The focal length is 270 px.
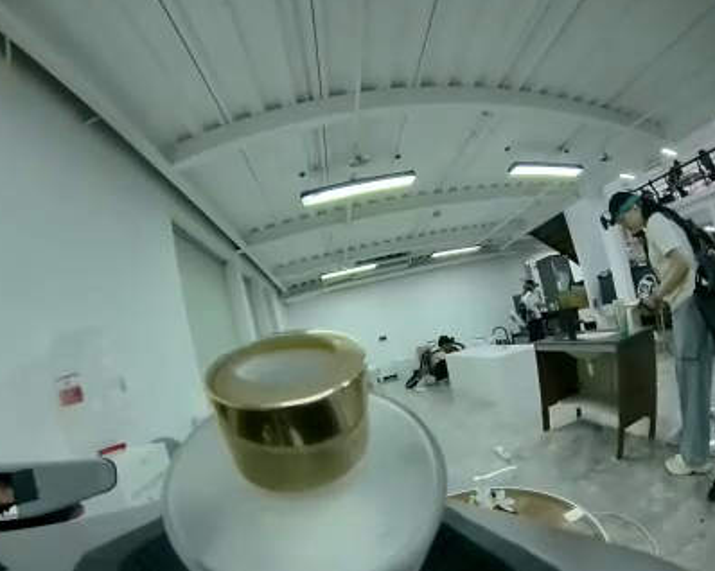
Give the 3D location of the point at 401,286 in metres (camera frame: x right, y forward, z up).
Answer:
(0.936, 5.896, -0.006)

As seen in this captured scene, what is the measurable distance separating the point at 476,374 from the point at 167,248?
11.976 feet

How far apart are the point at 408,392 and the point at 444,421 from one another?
1874 mm

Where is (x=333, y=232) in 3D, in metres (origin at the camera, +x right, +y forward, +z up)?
(-0.385, 4.568, 0.877)

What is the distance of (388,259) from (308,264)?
1654 mm

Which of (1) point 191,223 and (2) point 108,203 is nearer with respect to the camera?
(2) point 108,203

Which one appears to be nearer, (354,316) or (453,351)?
(453,351)

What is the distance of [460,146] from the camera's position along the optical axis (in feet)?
10.02

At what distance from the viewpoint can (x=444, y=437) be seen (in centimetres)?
226.5

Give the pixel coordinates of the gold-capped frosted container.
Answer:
(302, 514)

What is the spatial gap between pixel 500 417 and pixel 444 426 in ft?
1.92

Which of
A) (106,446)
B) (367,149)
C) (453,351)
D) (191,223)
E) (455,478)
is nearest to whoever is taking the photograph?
(106,446)

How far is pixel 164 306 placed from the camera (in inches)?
62.11

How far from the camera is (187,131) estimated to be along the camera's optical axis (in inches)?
71.39

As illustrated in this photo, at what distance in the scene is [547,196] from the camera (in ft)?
15.20

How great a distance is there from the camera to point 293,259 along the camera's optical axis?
5152 millimetres

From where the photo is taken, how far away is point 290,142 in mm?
2385

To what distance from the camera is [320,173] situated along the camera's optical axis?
2.97 meters
